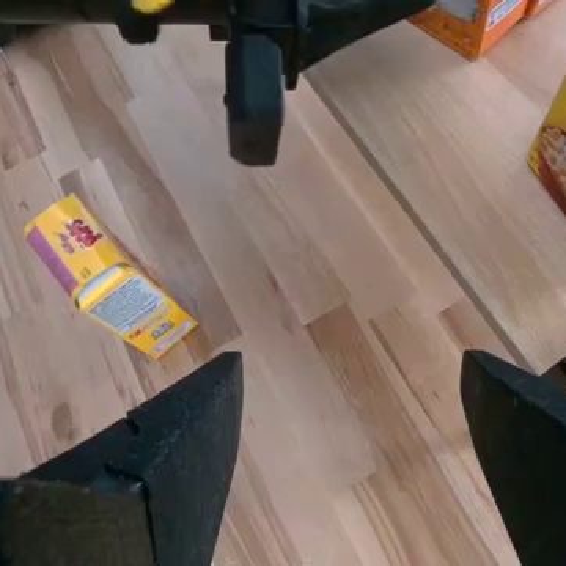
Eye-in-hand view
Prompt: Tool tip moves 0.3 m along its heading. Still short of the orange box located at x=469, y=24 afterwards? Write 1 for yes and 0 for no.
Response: 0

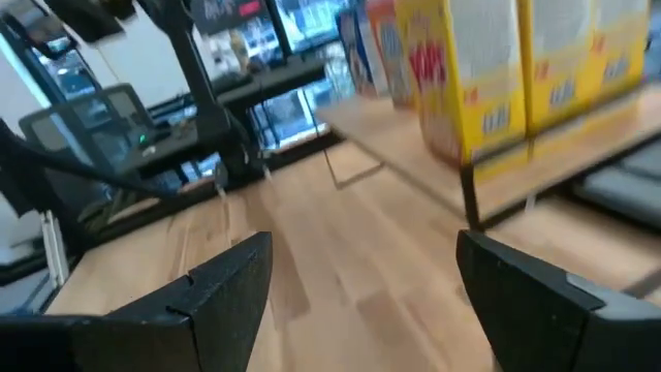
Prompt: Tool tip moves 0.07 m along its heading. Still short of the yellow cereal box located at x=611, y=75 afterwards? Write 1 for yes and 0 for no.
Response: 1

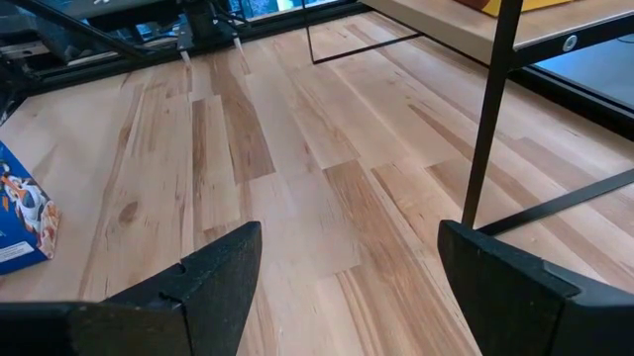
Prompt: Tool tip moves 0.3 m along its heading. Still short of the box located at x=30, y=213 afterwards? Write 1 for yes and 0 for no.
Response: 0

